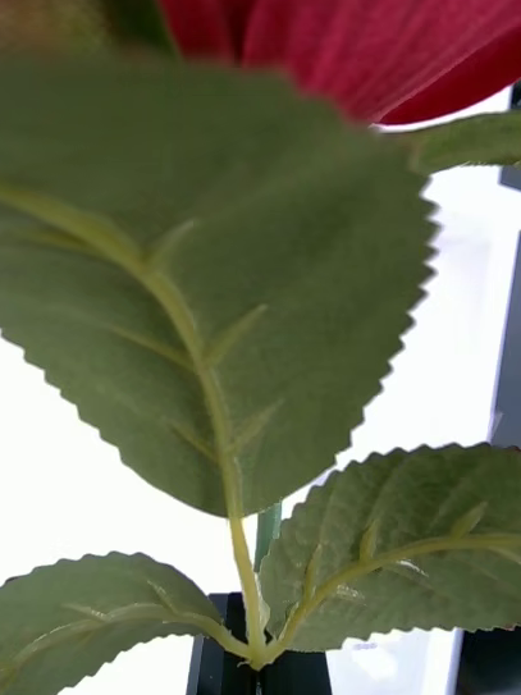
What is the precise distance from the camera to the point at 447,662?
0.28 metres

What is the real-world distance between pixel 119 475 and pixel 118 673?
0.12m

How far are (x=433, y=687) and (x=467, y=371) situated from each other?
18.5 centimetres

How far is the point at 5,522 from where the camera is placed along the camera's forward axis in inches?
9.11

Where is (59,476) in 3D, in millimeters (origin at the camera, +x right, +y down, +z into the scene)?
(-99, 64, 244)

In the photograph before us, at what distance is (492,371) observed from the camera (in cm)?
25.7

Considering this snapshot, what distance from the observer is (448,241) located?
26.4 cm

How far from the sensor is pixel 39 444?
0.24m

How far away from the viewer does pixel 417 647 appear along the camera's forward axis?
285mm

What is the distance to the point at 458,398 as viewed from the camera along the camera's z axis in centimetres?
26.2

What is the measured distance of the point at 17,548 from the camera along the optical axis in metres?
0.24

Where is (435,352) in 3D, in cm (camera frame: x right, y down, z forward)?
(9.4, 0.3, 27.2)

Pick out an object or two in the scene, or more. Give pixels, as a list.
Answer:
- red flower (371, 15)

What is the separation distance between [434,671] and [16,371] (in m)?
0.28

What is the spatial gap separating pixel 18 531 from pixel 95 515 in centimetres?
3.8
